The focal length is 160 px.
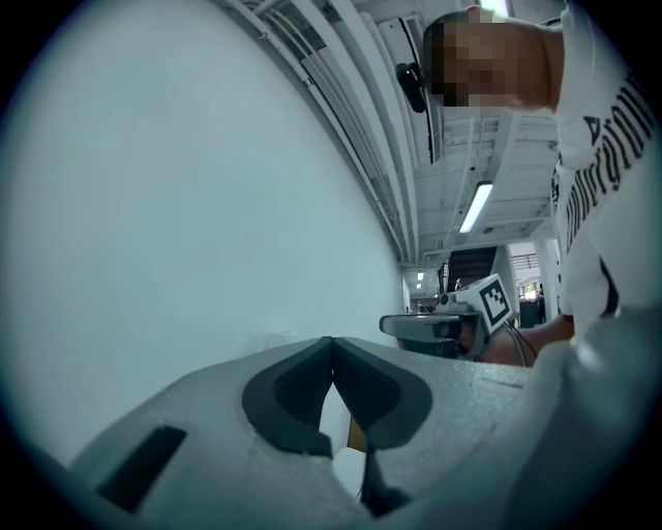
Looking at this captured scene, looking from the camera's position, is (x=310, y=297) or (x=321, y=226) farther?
(x=321, y=226)

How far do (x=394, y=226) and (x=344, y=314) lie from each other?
1.93 m

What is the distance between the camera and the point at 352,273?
1.10 meters

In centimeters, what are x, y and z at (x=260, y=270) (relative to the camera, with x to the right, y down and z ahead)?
(-22.2, 2.3, 45.6)

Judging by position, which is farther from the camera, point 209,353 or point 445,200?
point 445,200

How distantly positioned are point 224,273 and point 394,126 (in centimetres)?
138.1

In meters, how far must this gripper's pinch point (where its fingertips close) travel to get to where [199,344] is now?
0.38

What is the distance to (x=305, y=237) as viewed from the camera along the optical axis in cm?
67.2

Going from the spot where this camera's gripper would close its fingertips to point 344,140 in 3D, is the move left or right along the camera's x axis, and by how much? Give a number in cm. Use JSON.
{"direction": "right", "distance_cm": 8.8}

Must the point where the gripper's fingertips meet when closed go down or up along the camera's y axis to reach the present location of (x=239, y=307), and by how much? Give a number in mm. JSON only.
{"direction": "down", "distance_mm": 69}

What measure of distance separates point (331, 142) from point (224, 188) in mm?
983

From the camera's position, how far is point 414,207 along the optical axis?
1.76m

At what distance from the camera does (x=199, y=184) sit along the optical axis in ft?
0.97

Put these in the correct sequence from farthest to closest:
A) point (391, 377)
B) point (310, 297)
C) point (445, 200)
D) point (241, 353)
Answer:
point (445, 200) → point (310, 297) → point (241, 353) → point (391, 377)

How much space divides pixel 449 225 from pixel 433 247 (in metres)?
1.09

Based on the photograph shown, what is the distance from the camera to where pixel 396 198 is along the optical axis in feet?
5.34

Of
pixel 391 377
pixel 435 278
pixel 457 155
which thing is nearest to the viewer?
pixel 391 377

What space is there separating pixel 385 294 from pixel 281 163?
1.99 m

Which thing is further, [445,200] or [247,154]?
[445,200]

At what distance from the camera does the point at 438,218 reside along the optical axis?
8.080 feet

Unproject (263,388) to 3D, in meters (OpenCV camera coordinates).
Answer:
(-0.030, 0.055, 0.054)

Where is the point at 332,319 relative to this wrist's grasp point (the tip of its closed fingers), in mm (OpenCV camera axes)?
(-6, 249, 701)

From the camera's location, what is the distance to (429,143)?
1032 millimetres

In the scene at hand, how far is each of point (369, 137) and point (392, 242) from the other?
2.25 meters

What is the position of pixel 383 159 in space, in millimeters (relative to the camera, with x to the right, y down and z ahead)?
(445, -902, 1180)

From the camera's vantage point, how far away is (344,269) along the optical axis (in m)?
1.00

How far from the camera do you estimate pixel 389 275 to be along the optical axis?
8.083 feet
